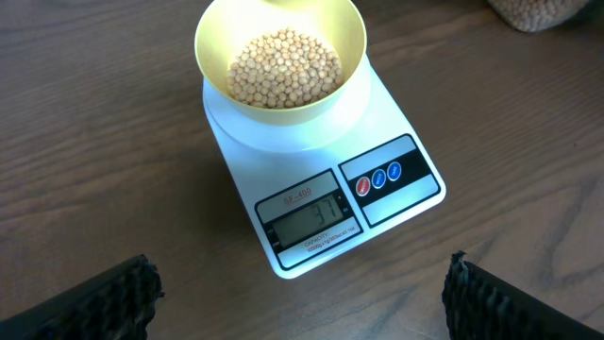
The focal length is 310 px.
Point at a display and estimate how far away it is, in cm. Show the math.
Position in the image: (317, 215)
Edge pixels: (278, 235), (337, 206)
Span in the image = sqrt((337 - 278)^2 + (235 - 206)^2) = 66 px
Physical span: about 5.0 cm
Distance from the camera = focal length * physical span / span in the image = 310 * 5.0 / 66 = 23.5 cm
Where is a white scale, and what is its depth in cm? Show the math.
Position in the image: (336, 176)
Edge pixels: (236, 186), (396, 106)
Span in the image = sqrt((396 - 236)^2 + (186 - 106)^2) = 179 px
Physical span: about 15.0 cm
Distance from the camera = focal length * physical span / span in the image = 310 * 15.0 / 179 = 26.0 cm
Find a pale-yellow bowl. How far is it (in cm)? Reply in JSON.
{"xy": [236, 20], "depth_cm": 23.7}
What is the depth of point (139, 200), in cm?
25.6
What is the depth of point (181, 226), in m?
0.249
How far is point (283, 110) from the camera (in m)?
0.194
